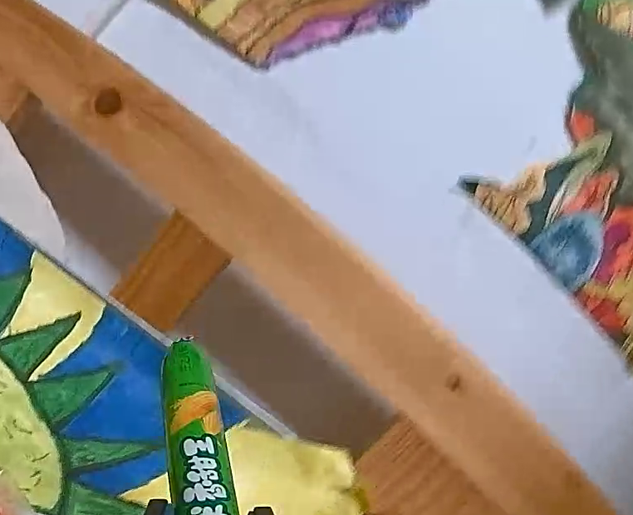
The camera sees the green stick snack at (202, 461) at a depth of 14 cm.
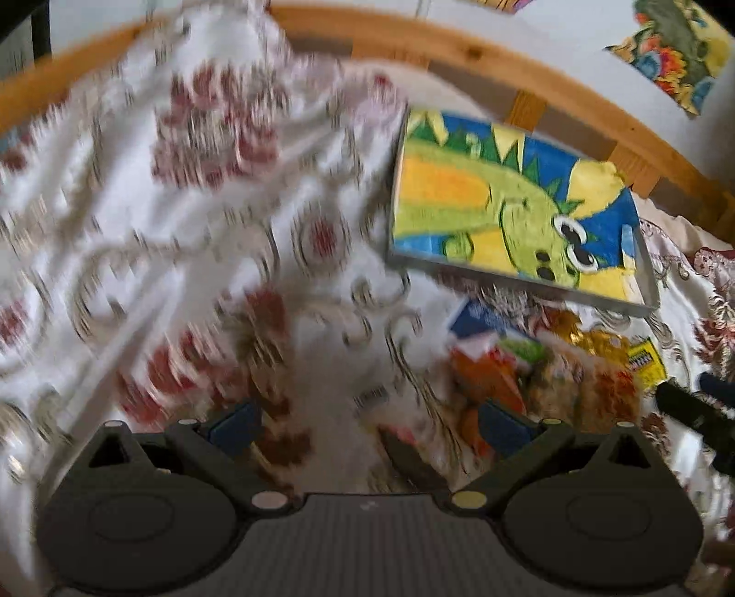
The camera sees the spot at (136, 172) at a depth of 23 cm.
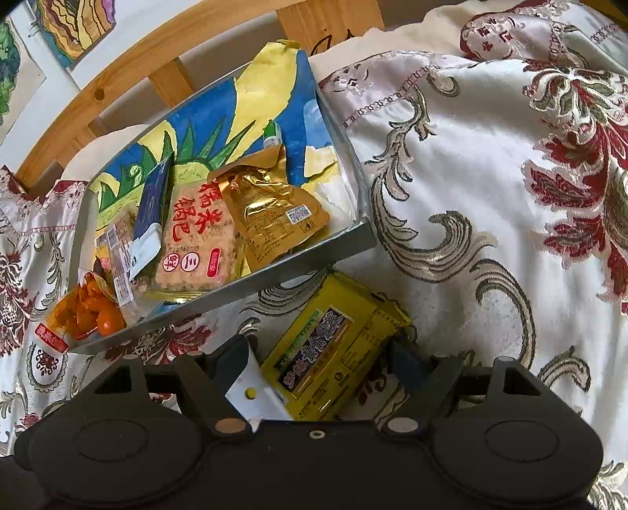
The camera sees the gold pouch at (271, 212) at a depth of 19 cm.
